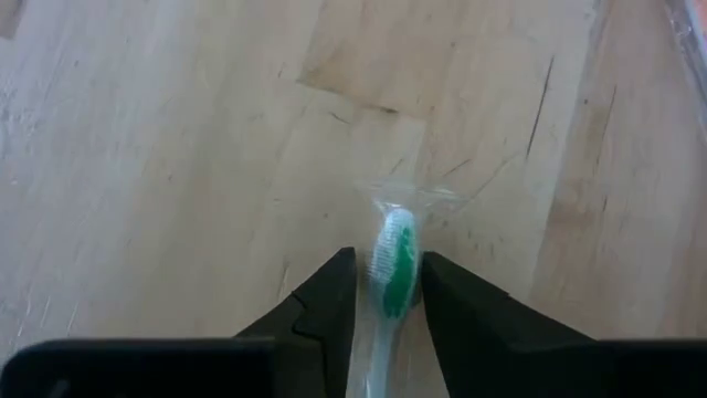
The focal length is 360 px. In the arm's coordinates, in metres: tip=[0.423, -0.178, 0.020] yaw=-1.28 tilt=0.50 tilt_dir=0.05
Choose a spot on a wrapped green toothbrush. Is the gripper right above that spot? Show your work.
Wrapped green toothbrush: pixel (392, 265)
Where the gripper would land: (389, 264)
Offset right in the picture ≈ 0.000 m
Offset up in the picture ≈ 0.000 m
Picture right, in the arm's axes = (cos(yaw), sin(yaw)) = (cos(-1.28), sin(-1.28)) = (0.287, -0.958)
Picture up, in the arm's axes = (-sin(yaw), cos(yaw)) = (0.958, 0.287)
Move = offset right * picture right + offset up * picture up = 0.000 * (0.287, -0.958) + 0.000 * (0.958, 0.287) = (0.000, 0.000) m
New position = tip + move = (0.423, -0.178) + (0.000, 0.000) = (0.423, -0.178) m
Length of the move = sqrt(0.000^2 + 0.000^2) = 0.000 m
Lined up (within 0.02 m)? 0.000 < 0.02, so yes
